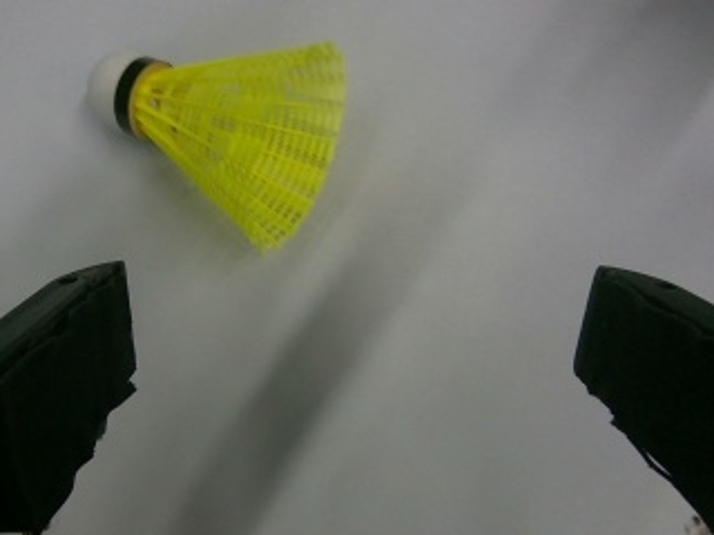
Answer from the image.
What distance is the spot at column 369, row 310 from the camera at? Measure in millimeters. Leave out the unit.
179
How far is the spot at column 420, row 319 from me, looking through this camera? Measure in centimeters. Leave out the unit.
18.2
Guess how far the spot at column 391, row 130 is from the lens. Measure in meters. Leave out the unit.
0.186
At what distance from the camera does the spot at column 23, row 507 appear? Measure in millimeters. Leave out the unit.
58
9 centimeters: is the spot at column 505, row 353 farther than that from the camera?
Yes.
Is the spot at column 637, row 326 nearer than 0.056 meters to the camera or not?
No.
